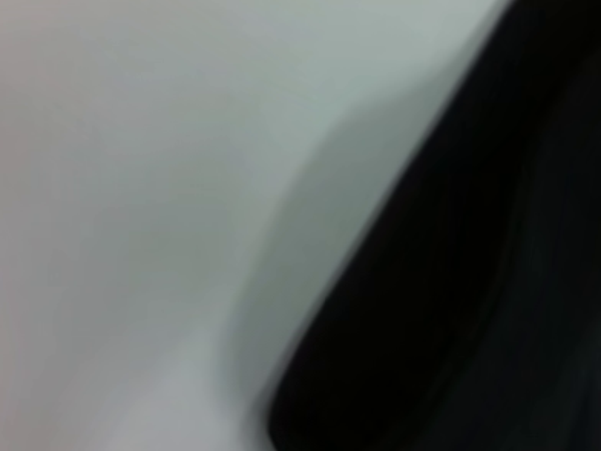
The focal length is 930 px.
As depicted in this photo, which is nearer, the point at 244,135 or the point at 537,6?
the point at 244,135

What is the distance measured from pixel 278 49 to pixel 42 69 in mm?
52

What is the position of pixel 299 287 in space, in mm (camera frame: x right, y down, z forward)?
(0, 12, 183)

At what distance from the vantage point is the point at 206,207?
16.2 cm

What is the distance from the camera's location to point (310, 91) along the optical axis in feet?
0.595

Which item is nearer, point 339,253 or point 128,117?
point 128,117

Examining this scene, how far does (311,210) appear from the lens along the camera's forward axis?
18.5 cm

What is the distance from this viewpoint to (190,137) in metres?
0.157

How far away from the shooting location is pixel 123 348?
0.149 metres

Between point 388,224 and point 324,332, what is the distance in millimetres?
29

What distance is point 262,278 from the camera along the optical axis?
0.175 meters

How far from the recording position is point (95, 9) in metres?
0.140

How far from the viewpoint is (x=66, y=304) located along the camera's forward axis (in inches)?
5.52

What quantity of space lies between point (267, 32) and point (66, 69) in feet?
0.149

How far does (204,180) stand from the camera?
0.161 metres

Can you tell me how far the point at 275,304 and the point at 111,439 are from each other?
43 millimetres

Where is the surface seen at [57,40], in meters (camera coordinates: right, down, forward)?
(-0.035, -0.026, 0.135)

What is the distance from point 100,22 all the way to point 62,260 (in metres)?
0.036

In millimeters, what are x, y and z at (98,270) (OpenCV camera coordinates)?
(-31, 7, 145)

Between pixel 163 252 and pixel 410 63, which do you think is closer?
pixel 163 252

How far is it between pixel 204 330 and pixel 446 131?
84 millimetres
